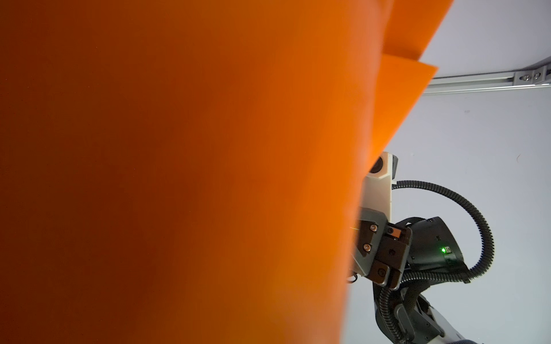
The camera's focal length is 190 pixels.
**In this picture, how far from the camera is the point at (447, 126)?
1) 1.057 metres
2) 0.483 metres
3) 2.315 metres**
2) 0.483 metres

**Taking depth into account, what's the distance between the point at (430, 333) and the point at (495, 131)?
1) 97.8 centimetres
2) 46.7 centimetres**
2) 46.7 centimetres

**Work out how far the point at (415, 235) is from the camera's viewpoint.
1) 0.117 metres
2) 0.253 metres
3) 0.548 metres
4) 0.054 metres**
2) 0.253 metres

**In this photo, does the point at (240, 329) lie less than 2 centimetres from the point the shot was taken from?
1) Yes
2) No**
2) No

